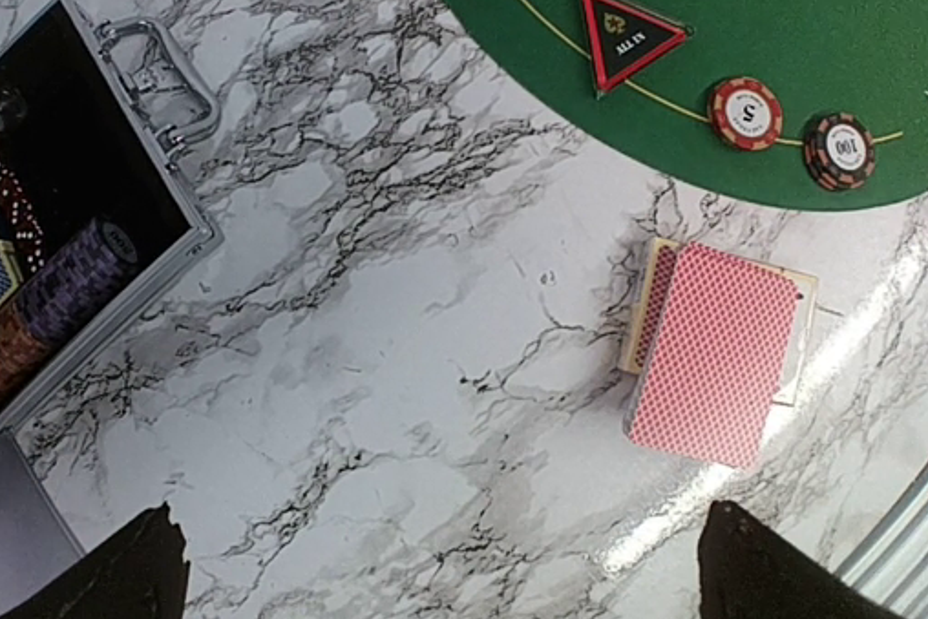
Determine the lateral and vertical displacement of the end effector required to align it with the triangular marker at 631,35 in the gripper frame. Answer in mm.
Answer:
105mm right, 53mm up
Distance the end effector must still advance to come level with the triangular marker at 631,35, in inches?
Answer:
~10.4in
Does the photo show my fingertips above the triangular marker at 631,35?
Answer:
no
